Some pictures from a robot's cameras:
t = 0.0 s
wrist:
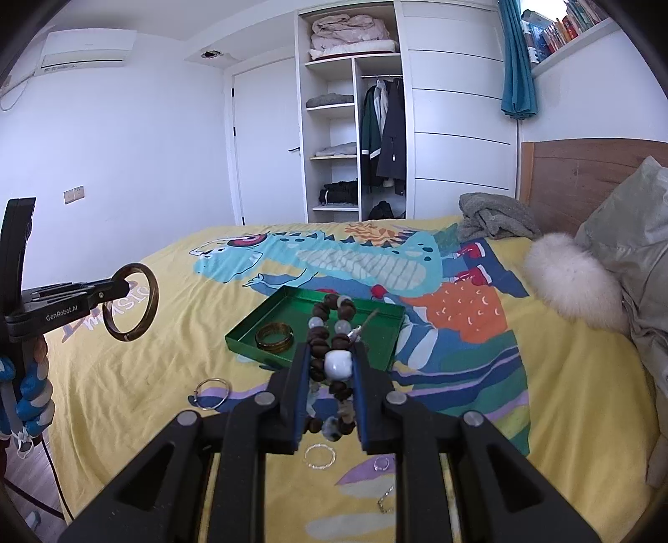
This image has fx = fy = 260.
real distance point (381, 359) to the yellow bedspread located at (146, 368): 46.6cm
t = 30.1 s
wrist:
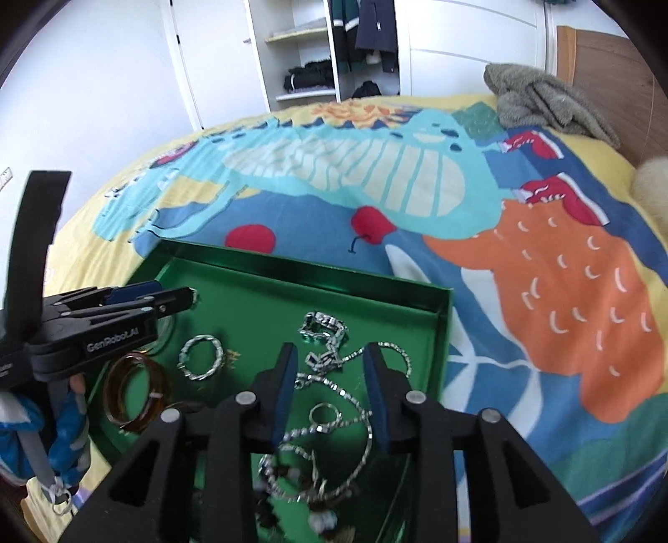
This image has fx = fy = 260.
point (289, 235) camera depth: 25.5cm
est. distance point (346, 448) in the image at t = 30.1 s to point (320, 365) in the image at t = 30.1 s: 6.0cm
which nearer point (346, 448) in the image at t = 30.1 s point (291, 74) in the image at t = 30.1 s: Point (346, 448) in the image at t = 30.1 s
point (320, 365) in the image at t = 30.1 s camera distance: 16.9cm
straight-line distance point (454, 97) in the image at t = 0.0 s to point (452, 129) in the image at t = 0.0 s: 21.7cm
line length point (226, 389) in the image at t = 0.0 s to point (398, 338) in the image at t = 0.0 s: 31.8cm
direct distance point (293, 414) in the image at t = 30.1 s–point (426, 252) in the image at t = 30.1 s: 16.8cm
